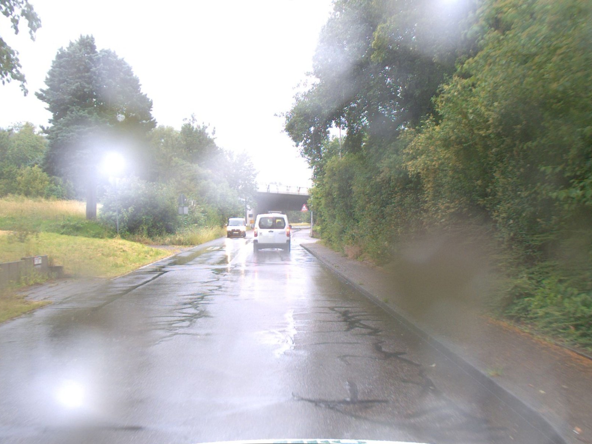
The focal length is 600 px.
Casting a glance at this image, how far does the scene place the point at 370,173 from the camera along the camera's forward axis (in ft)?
61.4

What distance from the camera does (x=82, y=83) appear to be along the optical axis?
39197 mm

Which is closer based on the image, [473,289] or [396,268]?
[473,289]

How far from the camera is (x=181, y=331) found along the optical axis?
849 cm

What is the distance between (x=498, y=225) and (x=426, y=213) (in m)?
4.47

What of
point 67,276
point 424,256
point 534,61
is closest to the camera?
point 534,61

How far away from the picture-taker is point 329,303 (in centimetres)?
1117

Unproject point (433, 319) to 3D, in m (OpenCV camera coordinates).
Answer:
(1.99, 1.35, 8.68)

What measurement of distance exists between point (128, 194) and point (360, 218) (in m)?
16.9

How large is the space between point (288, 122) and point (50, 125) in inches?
993

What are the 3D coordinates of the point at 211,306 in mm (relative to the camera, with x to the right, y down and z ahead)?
(-1534, 1468, 10833)

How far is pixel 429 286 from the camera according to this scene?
12155 mm

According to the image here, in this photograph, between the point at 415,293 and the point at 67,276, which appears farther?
the point at 67,276

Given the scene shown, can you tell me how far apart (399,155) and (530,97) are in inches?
355

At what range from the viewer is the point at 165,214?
3752cm

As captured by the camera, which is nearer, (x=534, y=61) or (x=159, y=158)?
(x=534, y=61)

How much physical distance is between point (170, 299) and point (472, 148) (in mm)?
6362

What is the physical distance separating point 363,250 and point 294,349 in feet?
46.1

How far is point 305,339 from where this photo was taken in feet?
25.4

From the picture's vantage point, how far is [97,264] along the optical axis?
19.0 metres

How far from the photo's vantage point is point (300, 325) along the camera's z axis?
341 inches

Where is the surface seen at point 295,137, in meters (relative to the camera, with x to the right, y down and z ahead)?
(-0.04, -3.04, 22.66)

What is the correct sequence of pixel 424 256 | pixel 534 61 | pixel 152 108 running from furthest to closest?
pixel 152 108, pixel 424 256, pixel 534 61
